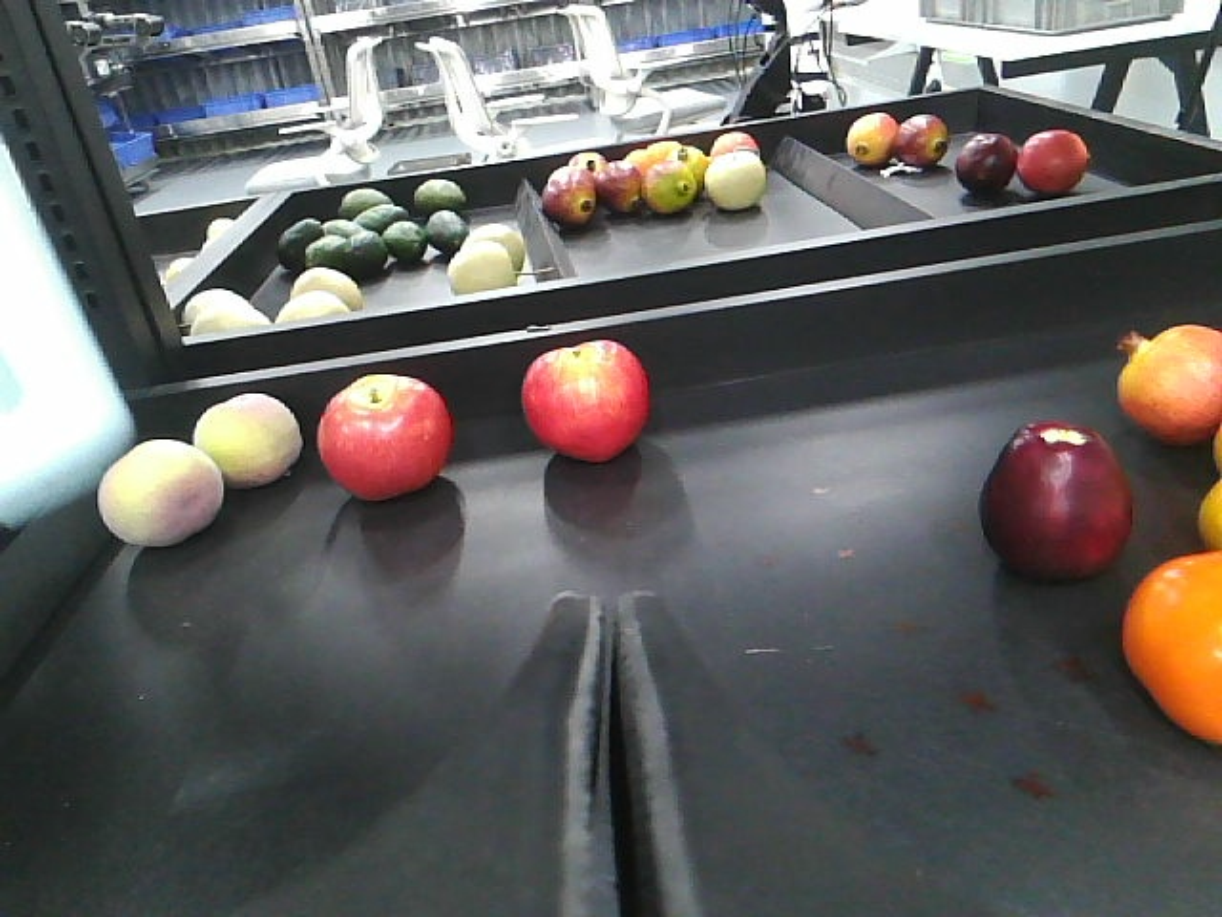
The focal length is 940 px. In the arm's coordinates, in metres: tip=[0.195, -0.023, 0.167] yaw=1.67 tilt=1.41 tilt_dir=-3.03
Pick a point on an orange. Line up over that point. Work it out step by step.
Orange: at (1173, 616)
Going straight down, the gripper lands: below the image
Gap right in the image ≈ 0.232 m
Gap up in the image ≈ 0.230 m
Image right, in the arm's axes = (cos(yaw), sin(yaw)) = (cos(1.67), sin(1.67)) = (-0.099, 0.995)
Image up, in the arm's axes = (-sin(yaw), cos(yaw)) = (-0.995, -0.099)
Move = gap right · image right + gap up · image up = 0.232 · (-0.099, 0.995) + 0.230 · (-0.995, -0.099) = (-0.252, 0.208) m
Target = tip + move = (0.195, -0.023) + (-0.252, 0.208) = (-0.057, 0.185) m
Length of the move = √((-0.252)² + 0.208²) = 0.327 m
Already lined up (within 0.02 m)? 0.327 ≥ 0.02, so no
